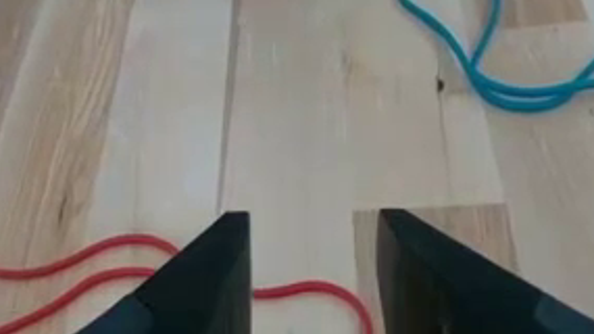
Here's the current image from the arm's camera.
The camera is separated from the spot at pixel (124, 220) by 0.223 m.
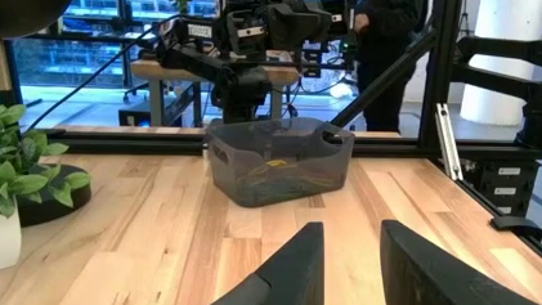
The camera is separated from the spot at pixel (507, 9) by 3.264 m.
